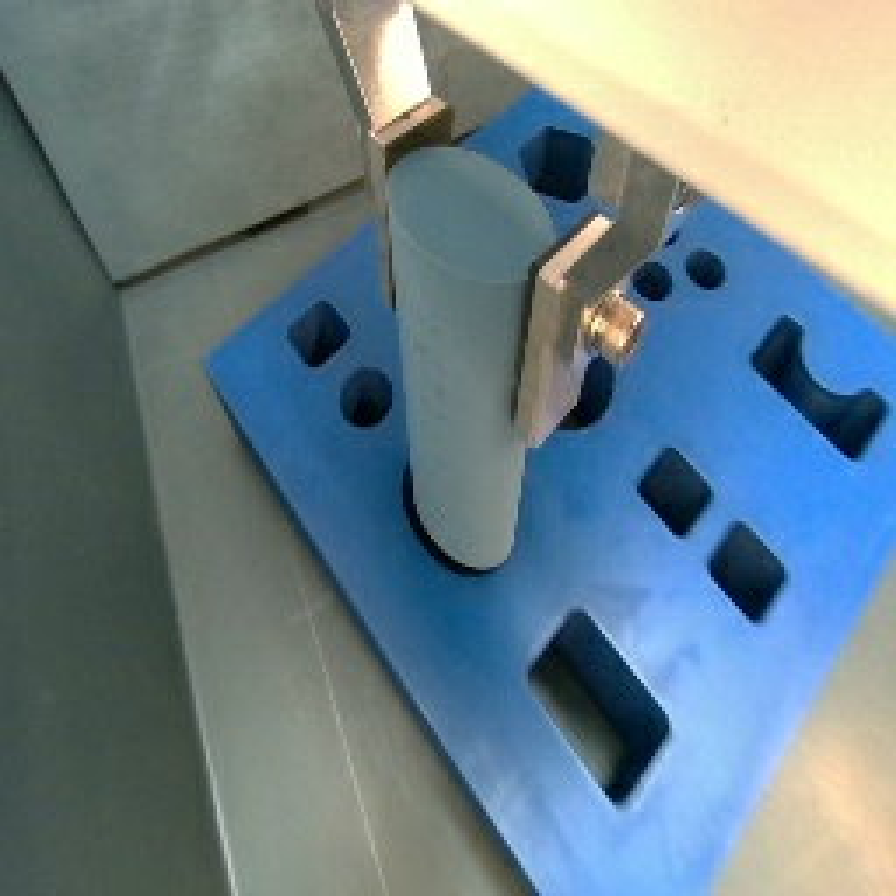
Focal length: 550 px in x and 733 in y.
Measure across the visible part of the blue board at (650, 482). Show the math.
Physical span ≈ 23.6 cm
Edge pixels: (384, 656), (879, 333)
Apparent span = √((879 − 384)² + (656 − 333)²) = 591 px
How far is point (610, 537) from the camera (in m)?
0.203
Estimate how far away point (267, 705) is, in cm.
22.8
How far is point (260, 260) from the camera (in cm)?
31.8
